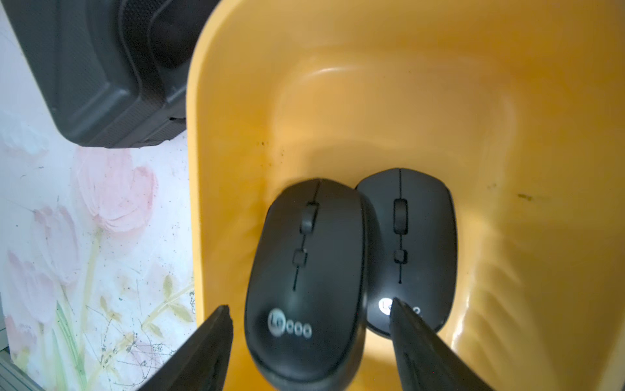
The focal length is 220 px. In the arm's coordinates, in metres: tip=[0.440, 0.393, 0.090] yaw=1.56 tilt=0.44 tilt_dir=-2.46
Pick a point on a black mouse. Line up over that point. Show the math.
Black mouse: pixel (304, 303)
Going straight down, the gripper lands at: (311, 316)
Offset right in the image ≈ -0.004 m
Offset up in the image ≈ 0.004 m
Image right, in the arm's axes = (cos(yaw), sin(yaw)) = (cos(1.56), sin(1.56)) = (0.011, 1.000)
Image up, in the arm's axes = (-sin(yaw), cos(yaw)) = (-1.000, 0.011)
Move = offset right · image right + offset up · image up = -0.004 · (0.011, 1.000) + 0.004 · (-1.000, 0.011) = (-0.004, -0.004) m
New position = tip + move = (0.440, 0.393) + (-0.004, -0.004) = (0.436, 0.389) m
Length of the move = √((-0.004)² + (-0.004)²) = 0.006 m
Lined up before the move (within 0.02 m)? 0.006 < 0.02, so yes
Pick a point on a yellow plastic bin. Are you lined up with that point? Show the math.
Yellow plastic bin: pixel (476, 93)
Going straight down, the gripper lands at: (311, 316)
Offset right in the image ≈ 0.072 m
Offset up in the image ≈ 0.097 m
Image right, in the arm's axes = (cos(yaw), sin(yaw)) = (cos(1.56), sin(1.56)) = (0.011, 1.000)
Image up, in the arm's axes = (-sin(yaw), cos(yaw)) = (-1.000, 0.011)
Move = offset right · image right + offset up · image up = 0.072 · (0.011, 1.000) + 0.097 · (-1.000, 0.011) = (-0.096, 0.073) m
New position = tip + move = (0.440, 0.393) + (-0.096, 0.073) = (0.344, 0.466) m
Length of the move = √((-0.096)² + 0.073²) = 0.121 m
Lined up (within 0.02 m)? 0.121 ≥ 0.02, so no
